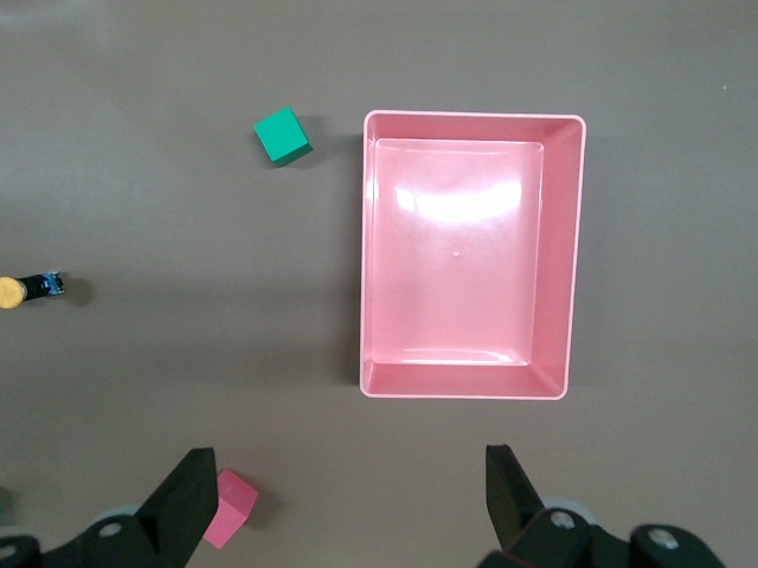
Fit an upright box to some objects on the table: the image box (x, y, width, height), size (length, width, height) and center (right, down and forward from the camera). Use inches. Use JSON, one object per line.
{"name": "green cube", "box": [253, 106, 60, 60], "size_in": [2.1, 1.9, 2.1], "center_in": [-4.5, -7.0, 22.2]}
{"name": "pink plastic bin", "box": [360, 111, 226, 288], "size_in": [12.9, 9.7, 3.2], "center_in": [4.1, -1.3, 22.4]}

